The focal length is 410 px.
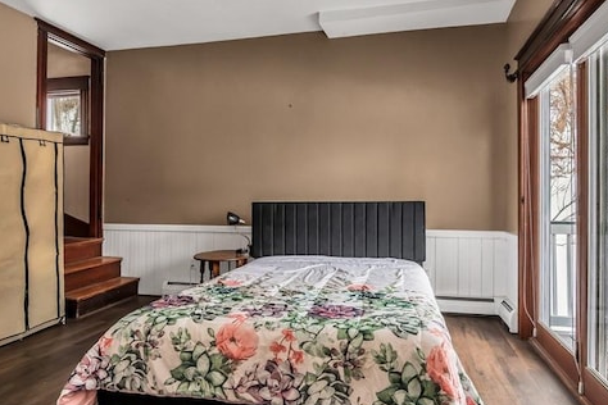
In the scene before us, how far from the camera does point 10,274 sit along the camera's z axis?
10.7 feet

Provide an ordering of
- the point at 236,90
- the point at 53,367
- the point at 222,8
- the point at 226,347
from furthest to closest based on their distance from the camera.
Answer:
the point at 236,90, the point at 222,8, the point at 53,367, the point at 226,347

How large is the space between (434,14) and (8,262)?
3.93 meters

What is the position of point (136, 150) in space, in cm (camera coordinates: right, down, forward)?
(-180, -56, 459)

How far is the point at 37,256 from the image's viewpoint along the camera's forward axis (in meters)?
3.49

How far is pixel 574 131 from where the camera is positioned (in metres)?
2.29

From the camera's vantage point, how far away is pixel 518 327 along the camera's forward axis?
3.14 meters

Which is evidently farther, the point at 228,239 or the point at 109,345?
the point at 228,239

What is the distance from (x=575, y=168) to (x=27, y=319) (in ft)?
13.2

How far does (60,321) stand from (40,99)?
1.98 m

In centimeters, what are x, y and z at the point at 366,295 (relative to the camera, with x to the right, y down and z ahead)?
(34, 51, 226)

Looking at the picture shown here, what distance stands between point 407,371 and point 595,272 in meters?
1.25

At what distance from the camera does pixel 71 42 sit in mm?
4243

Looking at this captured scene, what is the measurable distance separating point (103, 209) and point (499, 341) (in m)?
4.16

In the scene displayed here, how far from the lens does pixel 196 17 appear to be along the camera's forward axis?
3826 millimetres

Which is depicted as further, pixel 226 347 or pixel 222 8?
pixel 222 8

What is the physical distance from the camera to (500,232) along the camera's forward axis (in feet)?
12.0

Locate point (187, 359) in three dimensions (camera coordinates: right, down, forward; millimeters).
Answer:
(-482, 658, 1761)

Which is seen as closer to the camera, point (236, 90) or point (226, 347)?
point (226, 347)

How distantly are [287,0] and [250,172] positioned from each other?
164 cm

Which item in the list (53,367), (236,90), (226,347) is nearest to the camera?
(226,347)

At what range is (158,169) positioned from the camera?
4.53 meters

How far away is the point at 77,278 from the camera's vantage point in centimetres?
408
